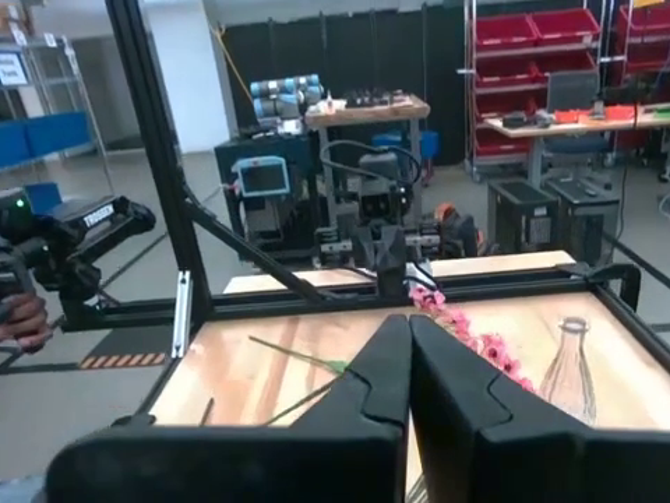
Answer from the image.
Guess how far point column 302, row 20 is from the lens. Give it in metres. Digits only. 4.421
Camera-to-point column 338, row 400 range (metres)? Digits only. 0.064
Let me know the depth of point column 346, row 299. Give it in metres. Digits only. 0.827
